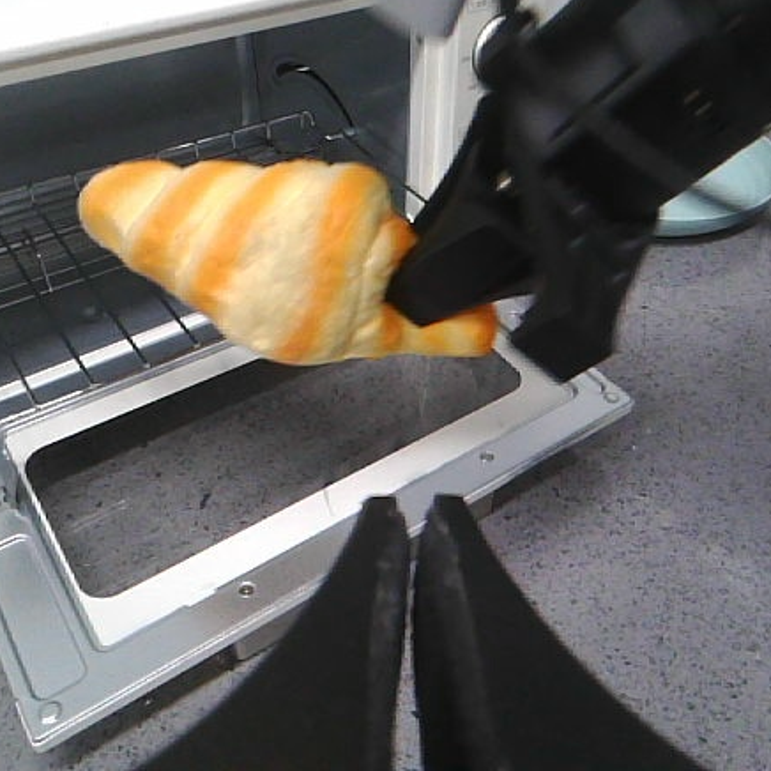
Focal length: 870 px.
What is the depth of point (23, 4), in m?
0.338
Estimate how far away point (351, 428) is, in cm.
44.7
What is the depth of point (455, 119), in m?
0.467
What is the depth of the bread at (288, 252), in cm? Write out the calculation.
Real size ≈ 6.6 cm
Opposite edges: (288, 161), (288, 363)
Apparent size = 363 − 161 = 202 px
Depth = focal length × real size / apparent size = 870 × 6.6 / 202 = 28.4 cm
